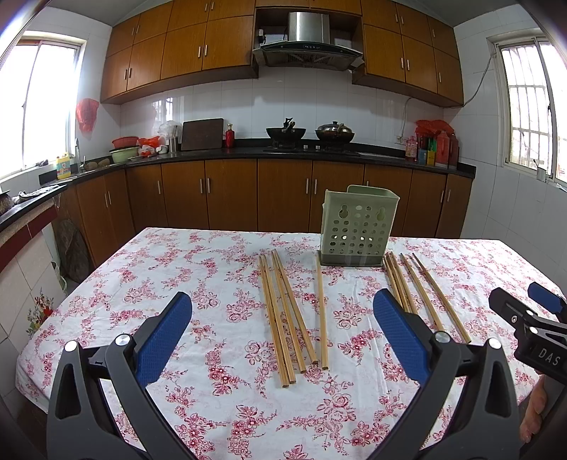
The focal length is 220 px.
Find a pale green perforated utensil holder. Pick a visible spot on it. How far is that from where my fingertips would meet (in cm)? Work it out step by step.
Where the fingertips would meet: at (282, 287), depth ≈ 13.1 cm
Pale green perforated utensil holder: at (359, 216), depth ≈ 35.5 cm
Ahead = object depth − fingertip depth = 35.5 − 13.1 = 22.4 cm
Right of the fingertips ≈ 12.9 cm
Down from the fingertips ≈ -5.8 cm
Straight-line distance = √(ahead² + right² + down²) = √(22.4² + 12.9² + (-5.8)²) = 26.5 cm
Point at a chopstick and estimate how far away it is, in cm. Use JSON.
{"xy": [282, 270], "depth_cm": 37.2}
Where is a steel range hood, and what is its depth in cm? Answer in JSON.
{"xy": [310, 48], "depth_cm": 118.2}
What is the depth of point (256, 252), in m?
0.43
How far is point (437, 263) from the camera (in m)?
0.40
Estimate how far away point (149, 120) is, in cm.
176.7
